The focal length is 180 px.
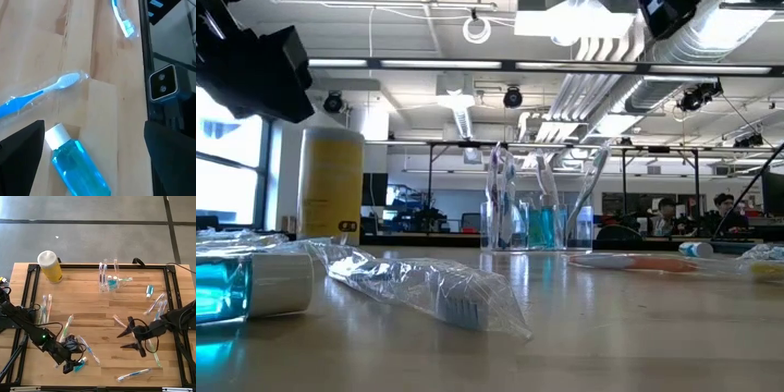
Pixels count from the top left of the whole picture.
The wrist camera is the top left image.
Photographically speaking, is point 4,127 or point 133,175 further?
point 133,175

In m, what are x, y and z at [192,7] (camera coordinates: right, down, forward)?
(1.161, -1.111, 2.314)

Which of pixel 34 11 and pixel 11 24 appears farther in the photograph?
pixel 34 11

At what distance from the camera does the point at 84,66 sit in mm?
245

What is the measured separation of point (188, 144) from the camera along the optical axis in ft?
0.254

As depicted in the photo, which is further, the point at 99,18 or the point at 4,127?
the point at 99,18

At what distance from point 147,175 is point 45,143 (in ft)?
0.451

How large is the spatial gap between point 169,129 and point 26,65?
0.175 meters

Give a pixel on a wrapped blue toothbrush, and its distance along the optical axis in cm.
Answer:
[11,103], 17.1 cm

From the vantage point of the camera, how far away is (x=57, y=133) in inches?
6.94

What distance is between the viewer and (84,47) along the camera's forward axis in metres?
0.258

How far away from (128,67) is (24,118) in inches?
6.92

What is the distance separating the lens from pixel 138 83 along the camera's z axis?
0.282m

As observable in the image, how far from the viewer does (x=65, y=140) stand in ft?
0.579

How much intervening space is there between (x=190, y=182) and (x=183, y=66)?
2.014 m

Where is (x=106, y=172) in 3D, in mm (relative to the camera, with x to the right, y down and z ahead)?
(9, 86, 206)

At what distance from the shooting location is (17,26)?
0.219 m

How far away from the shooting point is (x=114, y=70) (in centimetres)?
26.8

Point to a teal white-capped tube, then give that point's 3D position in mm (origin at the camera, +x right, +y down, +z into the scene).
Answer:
[76,166], at (-22, 69, 174)
